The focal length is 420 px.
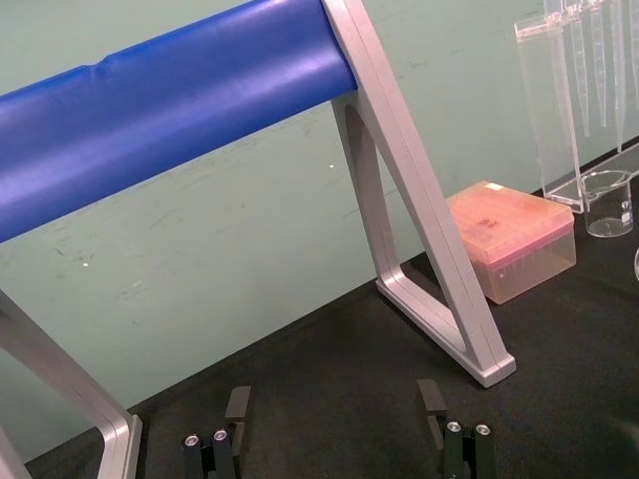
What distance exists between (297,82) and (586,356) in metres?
0.221

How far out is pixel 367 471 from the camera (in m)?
0.228

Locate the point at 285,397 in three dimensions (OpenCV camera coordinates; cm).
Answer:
(-2.4, 11.5, 30.1)

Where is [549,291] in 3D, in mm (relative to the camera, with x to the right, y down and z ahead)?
(160, 37, 288)

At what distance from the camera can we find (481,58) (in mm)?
629

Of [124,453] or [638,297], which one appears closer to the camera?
[638,297]

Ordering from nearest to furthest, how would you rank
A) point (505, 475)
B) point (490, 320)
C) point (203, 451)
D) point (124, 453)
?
point (203, 451) < point (505, 475) < point (490, 320) < point (124, 453)

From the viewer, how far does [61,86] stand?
0.189 metres

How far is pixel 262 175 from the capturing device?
585 millimetres

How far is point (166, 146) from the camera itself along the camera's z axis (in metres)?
0.199

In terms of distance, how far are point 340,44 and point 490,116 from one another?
1.801 feet

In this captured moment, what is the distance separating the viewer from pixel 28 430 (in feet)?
2.056

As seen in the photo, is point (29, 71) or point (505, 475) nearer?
point (505, 475)

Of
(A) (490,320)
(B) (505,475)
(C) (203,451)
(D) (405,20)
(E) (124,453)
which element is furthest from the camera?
(D) (405,20)

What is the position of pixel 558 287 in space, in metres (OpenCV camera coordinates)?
(0.167, 0.034, 0.288)

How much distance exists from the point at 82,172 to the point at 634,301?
0.320m

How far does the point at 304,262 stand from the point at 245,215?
12.1cm

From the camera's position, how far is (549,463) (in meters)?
0.195

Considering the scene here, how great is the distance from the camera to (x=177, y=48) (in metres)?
0.194

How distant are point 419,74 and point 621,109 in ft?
1.100

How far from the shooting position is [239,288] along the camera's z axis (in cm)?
63.4

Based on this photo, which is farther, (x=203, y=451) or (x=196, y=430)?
(x=196, y=430)

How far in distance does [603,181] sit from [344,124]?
19.9 centimetres
